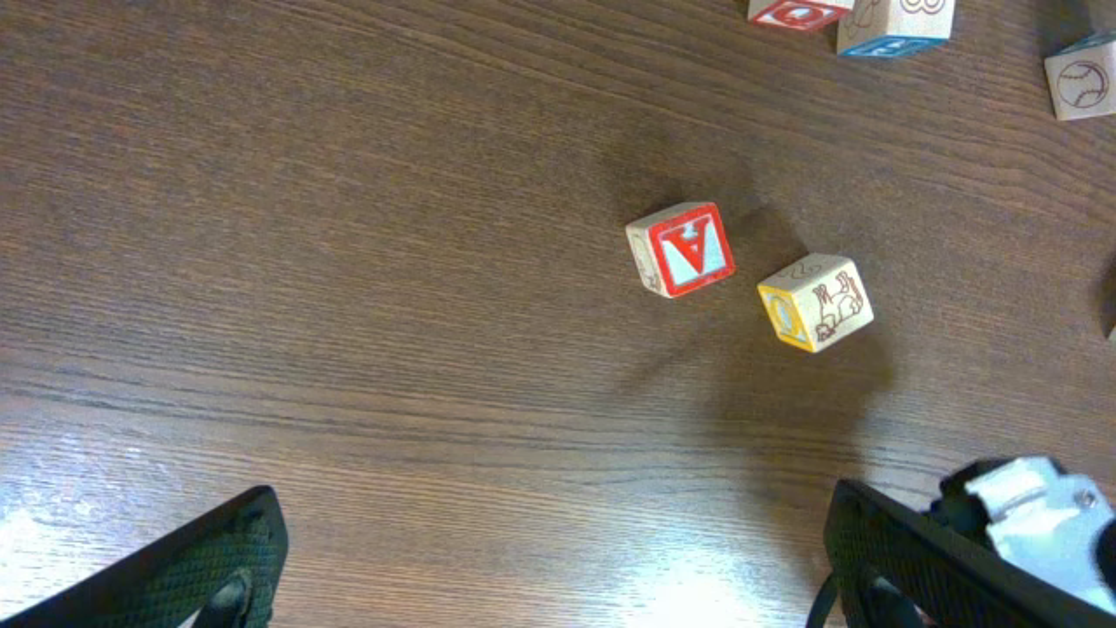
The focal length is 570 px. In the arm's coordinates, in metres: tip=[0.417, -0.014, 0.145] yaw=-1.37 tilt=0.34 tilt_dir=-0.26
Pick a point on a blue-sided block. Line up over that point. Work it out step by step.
Blue-sided block: at (893, 46)
Spot straight below the gripper: (502, 338)
Error right in the image ≈ 0.162 m
Error up in the image ≈ 0.124 m
Image right, in the arm's axes = (cos(yaw), sin(yaw)) = (cos(-1.37), sin(-1.37)) = (0.199, -0.980)
Image up, in the arm's axes = (-sin(yaw), cos(yaw)) = (0.980, 0.199)
Move = error right × image right + error up × image up = 0.162 × (0.199, -0.980) + 0.124 × (0.980, 0.199) = (0.154, -0.134) m
Goal = tip + move = (0.417, -0.014) + (0.154, -0.134) = (0.571, -0.148) m
Length of the move = √(0.154² + (-0.134)²) = 0.204 m
Lined up before moving (within 0.02 m)? 0.204 ≥ 0.02, so no
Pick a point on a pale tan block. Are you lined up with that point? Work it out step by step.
Pale tan block: at (815, 295)
Spot straight below the gripper: (502, 338)
Error right in the image ≈ 0.127 m
Error up in the image ≈ 0.022 m
Image right, in the arm's axes = (cos(yaw), sin(yaw)) = (cos(-1.37), sin(-1.37)) = (0.199, -0.980)
Image up, in the arm's axes = (-sin(yaw), cos(yaw)) = (0.980, 0.199)
Move = error right × image right + error up × image up = 0.127 × (0.199, -0.980) + 0.022 × (0.980, 0.199) = (0.047, -0.120) m
Goal = tip + move = (0.417, -0.014) + (0.047, -0.120) = (0.464, -0.134) m
Length of the move = √(0.047² + (-0.120)²) = 0.129 m
Lined up (within 0.02 m)? 0.129 ≥ 0.02, so no
